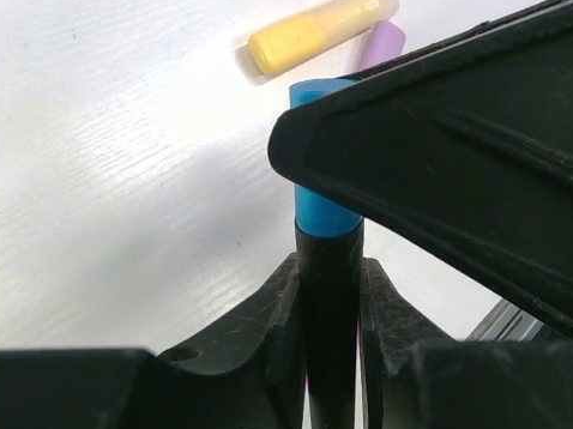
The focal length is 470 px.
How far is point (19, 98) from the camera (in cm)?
21.0
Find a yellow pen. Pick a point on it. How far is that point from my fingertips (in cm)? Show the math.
Where the fingertips would meet: pixel (335, 264), depth ~ 14.9 cm
Yellow pen: pixel (306, 35), depth ~ 27.2 cm
Ahead = object depth - fingertip depth = 27.2 - 14.9 = 12.3 cm
Right of the fingertips ~ -2.2 cm
Down from the fingertips ~ -11.9 cm
Distance = sqrt(ahead**2 + right**2 + down**2) = sqrt(12.3**2 + (-2.2)**2 + (-11.9)**2) = 17.3 cm
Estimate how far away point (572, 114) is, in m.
0.080
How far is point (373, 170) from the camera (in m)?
0.093
